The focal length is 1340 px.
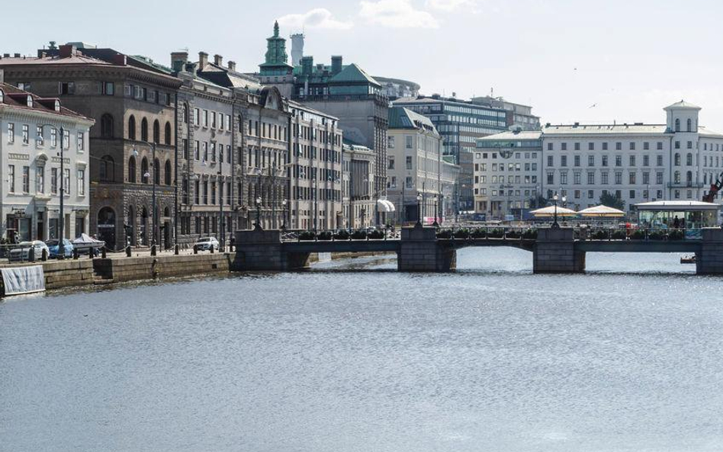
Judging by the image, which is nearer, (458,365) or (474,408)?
(474,408)

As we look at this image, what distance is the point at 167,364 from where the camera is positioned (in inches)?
2352

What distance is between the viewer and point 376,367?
59.4m

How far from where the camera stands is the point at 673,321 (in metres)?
78.4

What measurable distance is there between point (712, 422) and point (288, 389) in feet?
54.6

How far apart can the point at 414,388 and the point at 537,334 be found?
19665 mm

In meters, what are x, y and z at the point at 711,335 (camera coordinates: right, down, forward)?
(18.53, 5.81, 71.00)

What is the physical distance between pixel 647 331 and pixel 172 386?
99.8 feet

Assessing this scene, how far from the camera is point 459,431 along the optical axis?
149 ft

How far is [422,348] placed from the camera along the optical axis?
217 ft

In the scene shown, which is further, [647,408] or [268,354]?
[268,354]

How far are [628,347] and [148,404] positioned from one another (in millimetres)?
26904

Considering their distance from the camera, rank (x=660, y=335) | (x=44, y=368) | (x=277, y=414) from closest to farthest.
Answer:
(x=277, y=414) < (x=44, y=368) < (x=660, y=335)

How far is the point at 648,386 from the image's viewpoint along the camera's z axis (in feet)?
178

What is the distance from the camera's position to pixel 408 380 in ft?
182

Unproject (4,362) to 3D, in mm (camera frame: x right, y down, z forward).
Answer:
(-15553, 5955, 58562)

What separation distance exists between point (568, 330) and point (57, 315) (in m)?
28.5

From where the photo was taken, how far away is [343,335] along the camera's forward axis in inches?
2790

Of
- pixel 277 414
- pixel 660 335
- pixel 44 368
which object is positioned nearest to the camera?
pixel 277 414

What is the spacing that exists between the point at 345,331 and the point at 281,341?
5.53m

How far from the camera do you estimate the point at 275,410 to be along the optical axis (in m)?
49.1

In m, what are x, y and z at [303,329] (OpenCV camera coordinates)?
(-3.20, 5.68, 73.56)

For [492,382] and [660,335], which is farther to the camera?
[660,335]
